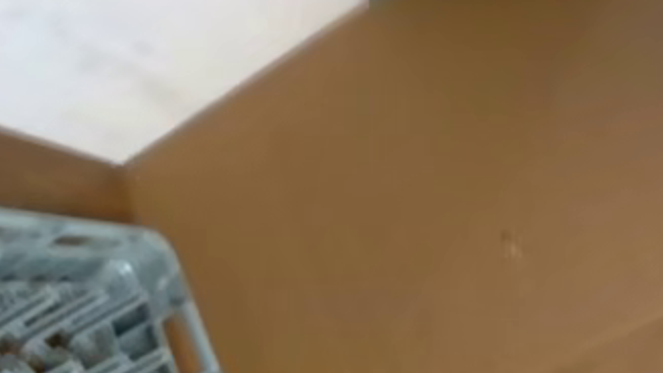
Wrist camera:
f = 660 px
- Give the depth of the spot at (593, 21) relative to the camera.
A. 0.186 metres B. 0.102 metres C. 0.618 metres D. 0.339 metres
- C.
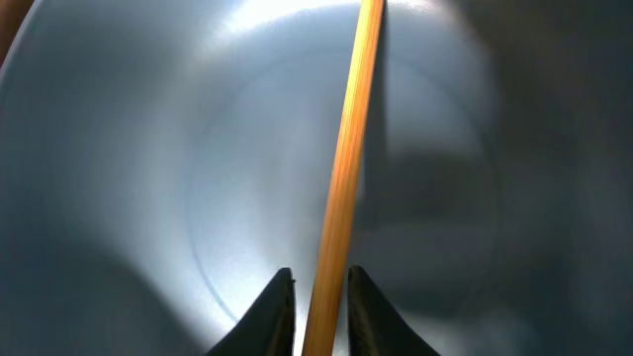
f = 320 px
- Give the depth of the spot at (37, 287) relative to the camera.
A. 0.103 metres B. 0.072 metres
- A.
